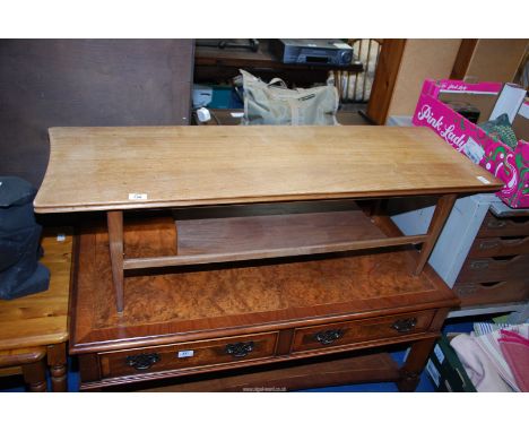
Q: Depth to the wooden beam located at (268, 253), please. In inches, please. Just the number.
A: 77.9
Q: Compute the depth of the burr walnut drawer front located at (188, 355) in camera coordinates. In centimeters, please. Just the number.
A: 200.5
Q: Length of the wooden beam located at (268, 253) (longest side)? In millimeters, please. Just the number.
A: 786
